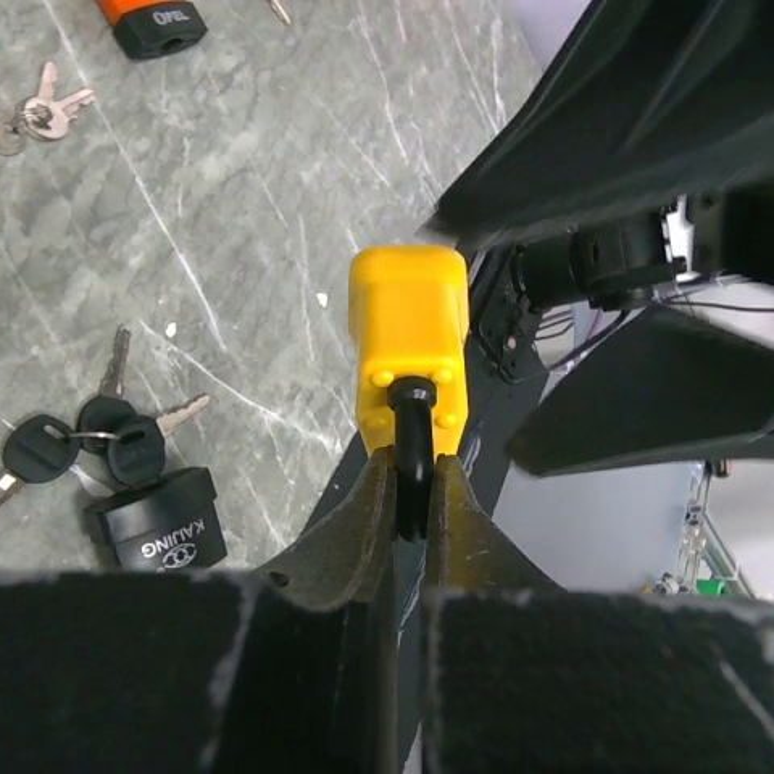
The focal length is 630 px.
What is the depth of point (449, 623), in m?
0.033
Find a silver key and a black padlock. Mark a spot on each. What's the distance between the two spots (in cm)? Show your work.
Silver key: at (8, 484), depth ≈ 26.7 cm
Black padlock: at (158, 528), depth ≈ 28.8 cm
Offset in the image plane ≈ 6.0 cm
Depth offset = 28.8 - 26.7 = 2.1 cm
Distance = √(offset in the image plane² + depth offset²) = √(6.0² + 2.1²) = 6.4 cm
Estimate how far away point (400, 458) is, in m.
0.126
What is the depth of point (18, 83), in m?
0.287
